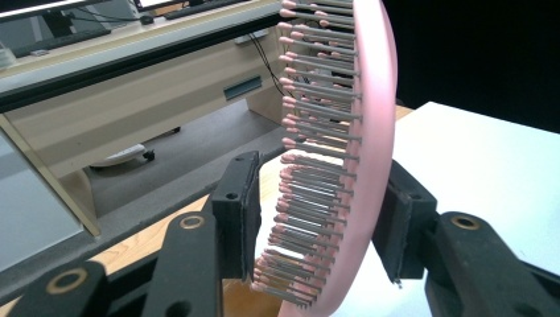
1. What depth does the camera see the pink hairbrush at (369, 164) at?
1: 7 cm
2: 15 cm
1: 7 cm
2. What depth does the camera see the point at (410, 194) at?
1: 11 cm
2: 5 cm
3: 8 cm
3: 8 cm
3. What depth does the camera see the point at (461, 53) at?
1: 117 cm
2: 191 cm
1: 117 cm
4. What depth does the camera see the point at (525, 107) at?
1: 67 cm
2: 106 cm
2: 106 cm
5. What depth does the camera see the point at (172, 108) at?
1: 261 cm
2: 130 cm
2: 130 cm
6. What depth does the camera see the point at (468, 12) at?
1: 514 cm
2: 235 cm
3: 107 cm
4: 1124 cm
3: 107 cm
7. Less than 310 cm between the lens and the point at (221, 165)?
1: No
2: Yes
2: Yes
